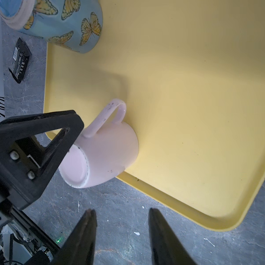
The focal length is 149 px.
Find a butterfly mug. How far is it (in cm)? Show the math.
Pixel: (64, 24)
Edge pixels: (8, 26), (102, 26)
Size in the image = 102 - 8 = 94 px
True size ~ 12.6 cm
Distance = focal length * true size / size in the image = 149 * 12.6 / 94 = 20.0 cm
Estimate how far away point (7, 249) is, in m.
0.583
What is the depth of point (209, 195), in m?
0.197
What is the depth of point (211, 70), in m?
0.176
